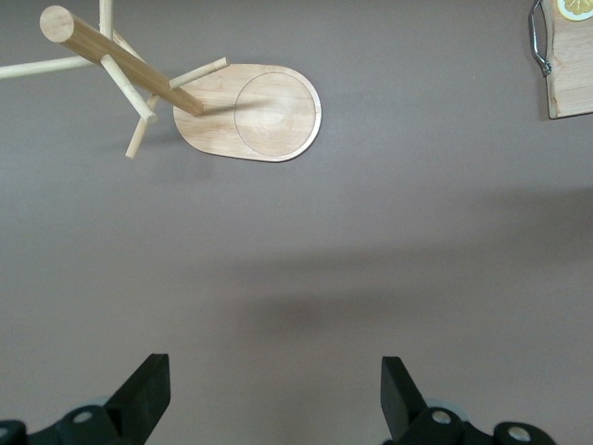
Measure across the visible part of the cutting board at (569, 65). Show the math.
Real size ≈ 12.2 cm
Edge pixels: (567, 20), (573, 114)
Size in pixels = √((573 − 567)² + (114 − 20)²) = 94 px
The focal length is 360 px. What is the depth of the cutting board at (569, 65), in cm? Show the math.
Depth = focal length × real size / size in pixels = 360 × 12.2 / 94 = 46.7 cm
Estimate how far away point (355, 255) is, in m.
0.545
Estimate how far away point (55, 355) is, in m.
0.593
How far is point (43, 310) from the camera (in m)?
0.584
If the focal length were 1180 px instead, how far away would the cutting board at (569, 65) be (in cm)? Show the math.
Depth = focal length × real size / size in pixels = 1180 × 12.2 / 94 = 153.1 cm
